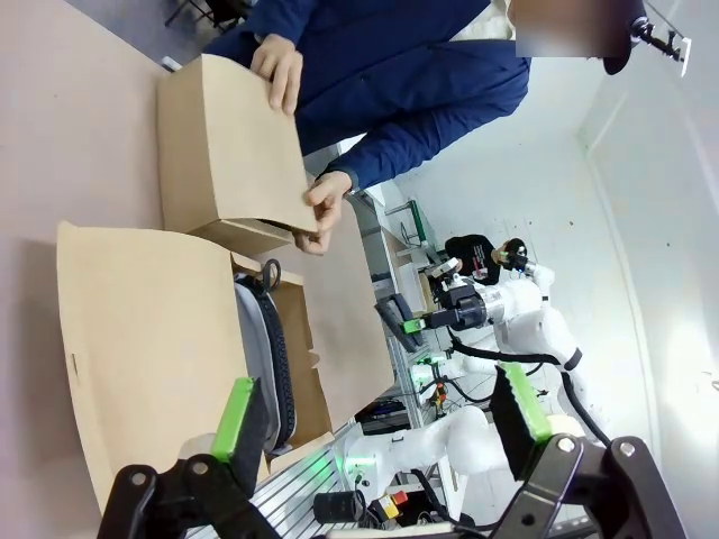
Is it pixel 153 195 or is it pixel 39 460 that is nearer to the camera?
pixel 39 460

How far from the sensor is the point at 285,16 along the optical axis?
59.2 cm

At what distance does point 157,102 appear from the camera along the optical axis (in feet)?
1.552

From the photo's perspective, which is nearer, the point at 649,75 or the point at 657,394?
the point at 649,75

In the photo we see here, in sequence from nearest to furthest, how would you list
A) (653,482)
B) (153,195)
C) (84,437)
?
(653,482)
(84,437)
(153,195)

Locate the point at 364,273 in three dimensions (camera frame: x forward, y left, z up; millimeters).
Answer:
(1206, -15, 6)

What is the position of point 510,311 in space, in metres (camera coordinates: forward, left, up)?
(0.843, -0.328, -0.078)

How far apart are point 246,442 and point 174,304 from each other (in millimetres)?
261

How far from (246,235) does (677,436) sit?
12.400ft

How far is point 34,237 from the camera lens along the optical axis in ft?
0.903

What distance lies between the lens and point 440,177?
12.630 ft

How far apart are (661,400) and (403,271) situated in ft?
9.021

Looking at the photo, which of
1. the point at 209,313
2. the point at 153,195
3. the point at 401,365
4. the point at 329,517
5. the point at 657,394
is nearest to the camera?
the point at 209,313

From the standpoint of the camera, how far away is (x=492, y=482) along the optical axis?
125.20 inches

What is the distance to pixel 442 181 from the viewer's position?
3.841m

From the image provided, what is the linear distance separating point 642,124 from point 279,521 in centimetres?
344.4

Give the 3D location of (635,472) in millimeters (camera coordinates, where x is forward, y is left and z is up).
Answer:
(74, -66, -47)

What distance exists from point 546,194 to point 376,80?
3325mm

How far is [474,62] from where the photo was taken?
68.0cm

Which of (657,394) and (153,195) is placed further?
(657,394)

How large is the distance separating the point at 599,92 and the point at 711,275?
6.179 feet

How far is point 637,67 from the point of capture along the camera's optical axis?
232.5 cm

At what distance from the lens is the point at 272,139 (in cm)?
59.0
